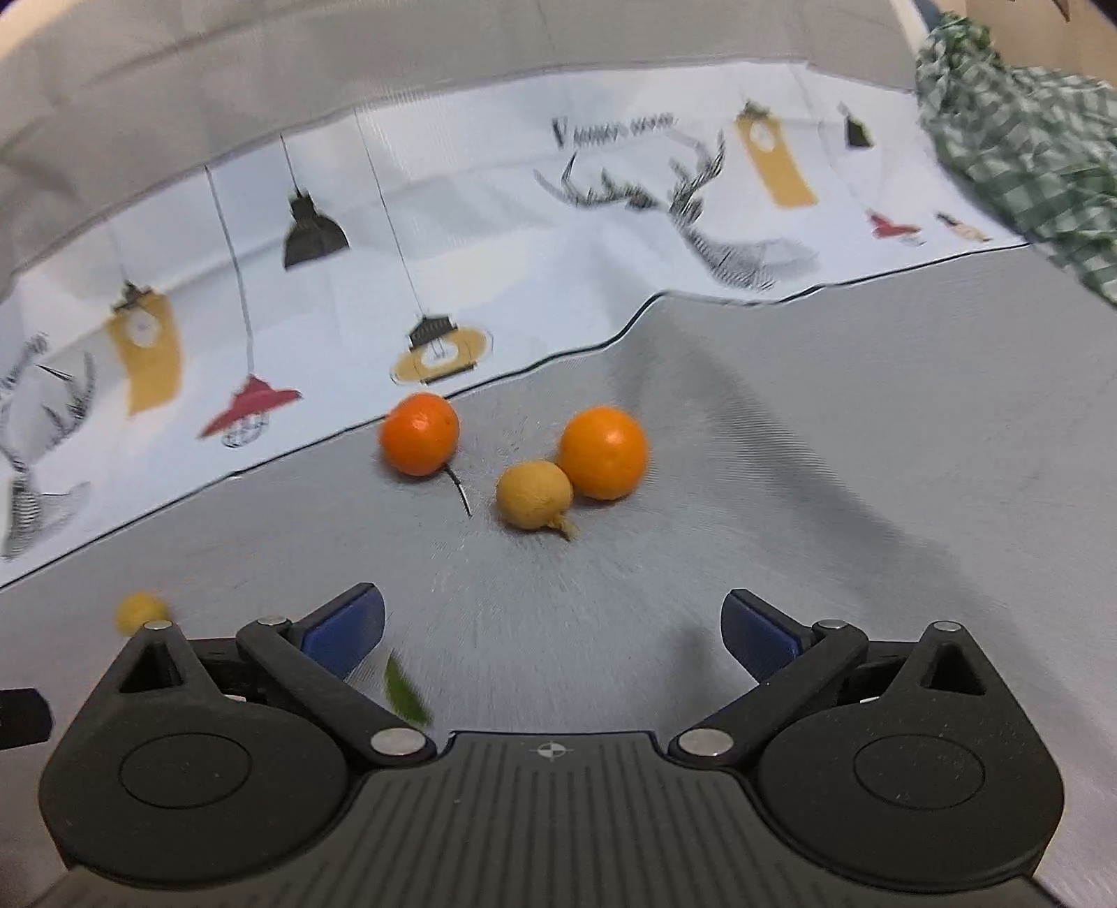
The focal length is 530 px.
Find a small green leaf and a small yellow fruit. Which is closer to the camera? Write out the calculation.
Small green leaf: pixel (405, 692), depth ≈ 16.5 cm
Small yellow fruit: pixel (533, 494), depth ≈ 20.9 cm
Depths: 16.5 < 20.9
Answer: small green leaf
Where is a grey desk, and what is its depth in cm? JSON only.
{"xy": [873, 489], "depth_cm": 19.0}
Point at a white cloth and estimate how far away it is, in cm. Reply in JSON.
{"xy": [559, 231], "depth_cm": 39.5}
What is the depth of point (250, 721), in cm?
5.5
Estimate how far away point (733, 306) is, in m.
0.306
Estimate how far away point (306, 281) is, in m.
0.369
